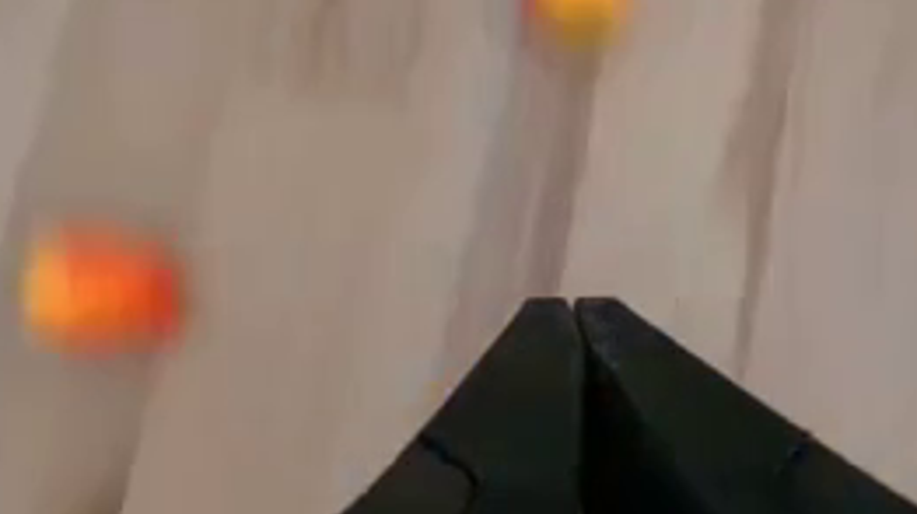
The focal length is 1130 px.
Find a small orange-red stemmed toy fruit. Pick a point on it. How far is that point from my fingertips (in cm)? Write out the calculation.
Where the fingertips would meet: at (565, 344), depth ~ 10.9 cm
Small orange-red stemmed toy fruit: at (106, 295), depth ~ 25.9 cm
Forward = object depth - fingertip depth = 25.9 - 10.9 = 15.0 cm
Right of the fingertips ~ -9.1 cm
Down from the fingertips ~ 1.4 cm
Straight-line distance = sqrt(forward**2 + right**2 + down**2) = sqrt(15.0**2 + (-9.1)**2 + 1.4**2) = 17.6 cm
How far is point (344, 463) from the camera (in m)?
0.270
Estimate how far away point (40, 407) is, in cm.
27.6
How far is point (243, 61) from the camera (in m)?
0.292
